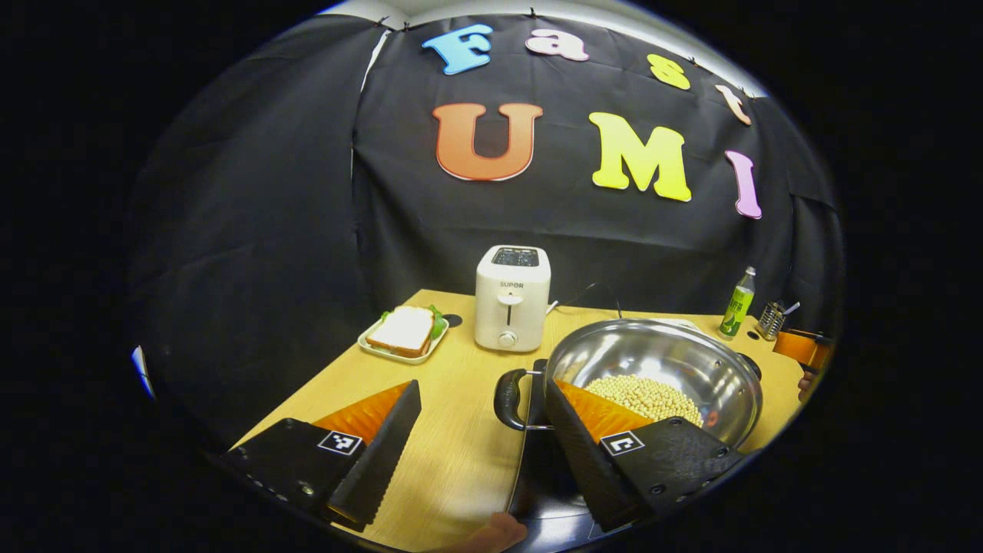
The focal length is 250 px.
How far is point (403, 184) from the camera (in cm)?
62.9
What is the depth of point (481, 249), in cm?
67.5
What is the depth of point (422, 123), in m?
0.567
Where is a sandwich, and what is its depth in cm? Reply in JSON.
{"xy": [404, 331], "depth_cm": 39.6}
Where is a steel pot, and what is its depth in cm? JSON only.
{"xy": [656, 350], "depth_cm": 28.8}
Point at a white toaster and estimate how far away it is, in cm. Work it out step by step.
Position in the image: (513, 267)
Endpoints: (476, 294), (547, 301)
Size in the image = sqrt((547 - 476)^2 + (301 - 294)^2) = 71 px
True size: about 11.4 cm
Depth = focal length * true size / size in the image = 250 * 11.4 / 71 = 40.1 cm
